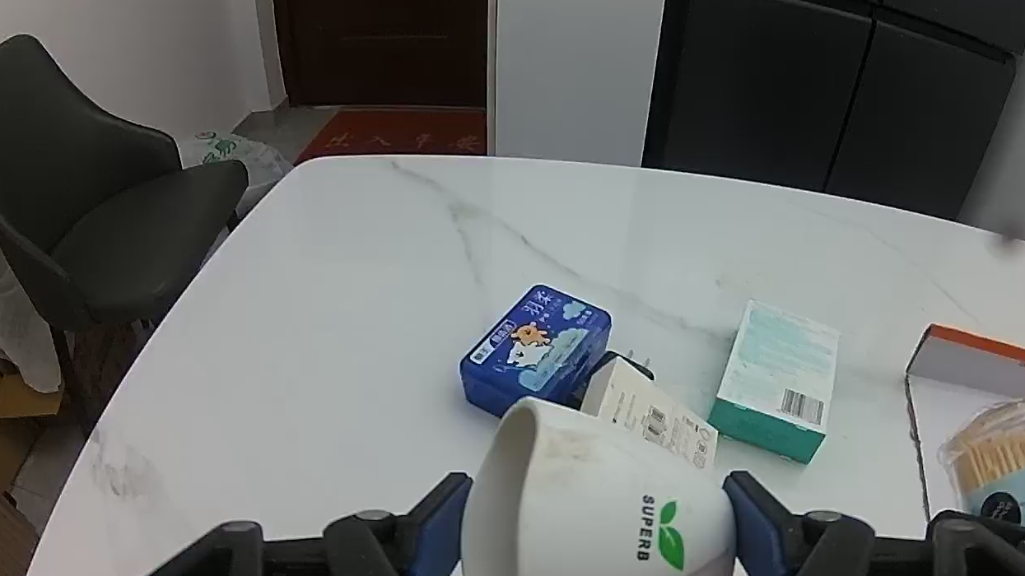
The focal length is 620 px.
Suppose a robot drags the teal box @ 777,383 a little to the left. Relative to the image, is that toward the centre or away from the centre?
Toward the centre.

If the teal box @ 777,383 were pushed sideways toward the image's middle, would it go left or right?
Left.

